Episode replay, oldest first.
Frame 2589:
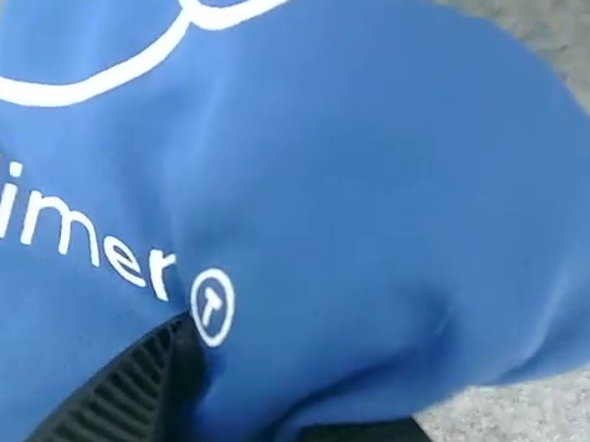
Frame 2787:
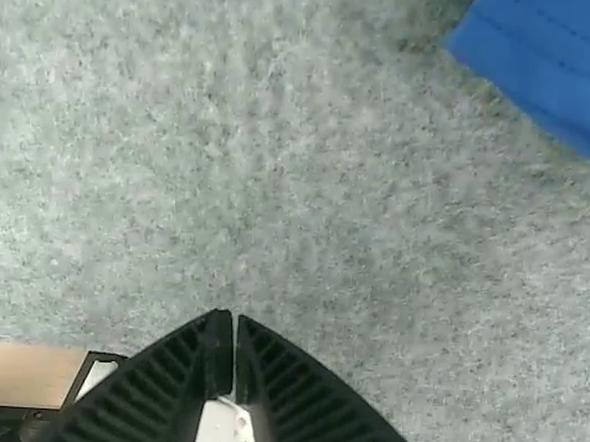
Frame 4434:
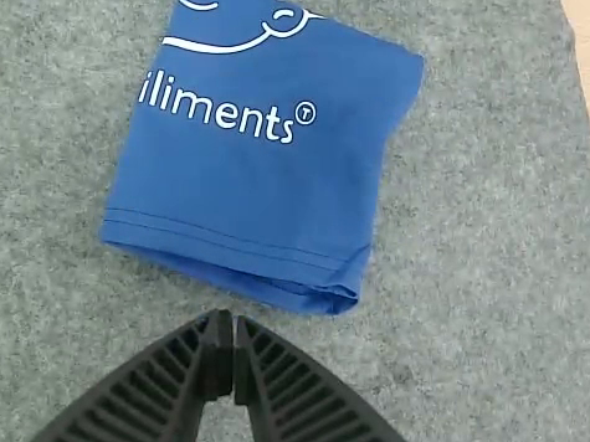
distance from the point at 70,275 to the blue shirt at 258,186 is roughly 10.5 cm
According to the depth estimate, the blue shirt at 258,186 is 28.2 cm from the camera.
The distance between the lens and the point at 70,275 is 27.7 cm.
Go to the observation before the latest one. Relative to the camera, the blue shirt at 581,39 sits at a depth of 12.2 cm.
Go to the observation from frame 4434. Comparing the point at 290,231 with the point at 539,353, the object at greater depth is the point at 539,353.
